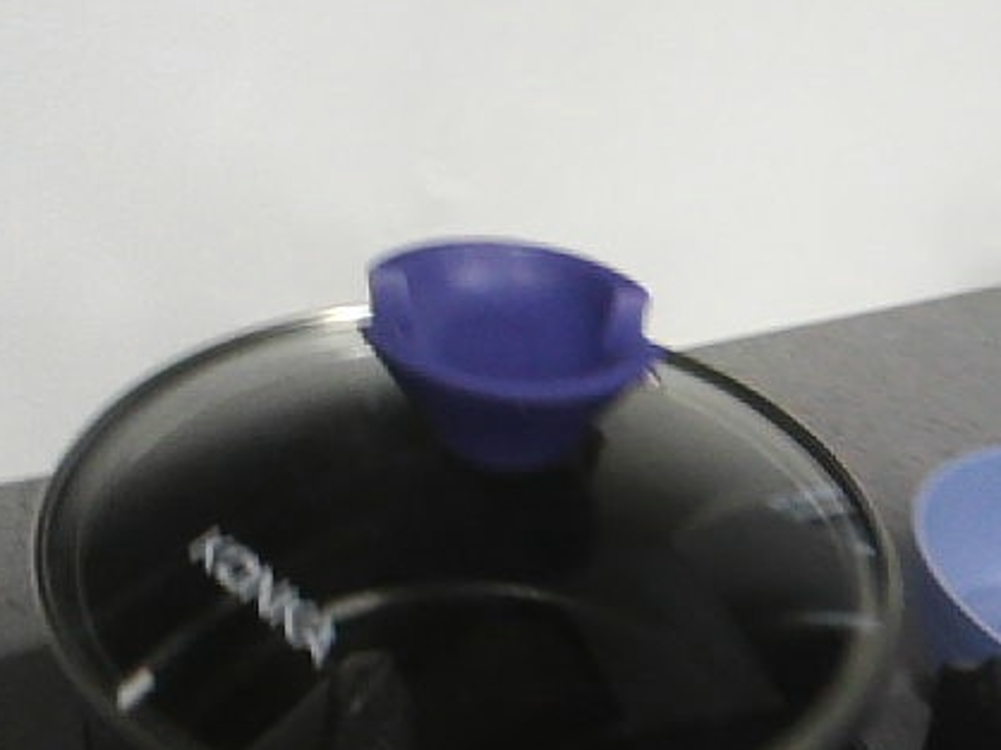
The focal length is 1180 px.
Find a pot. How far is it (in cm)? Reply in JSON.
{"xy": [635, 619], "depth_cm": 21.7}
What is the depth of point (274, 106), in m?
0.44
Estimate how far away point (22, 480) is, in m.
0.45
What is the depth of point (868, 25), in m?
0.60
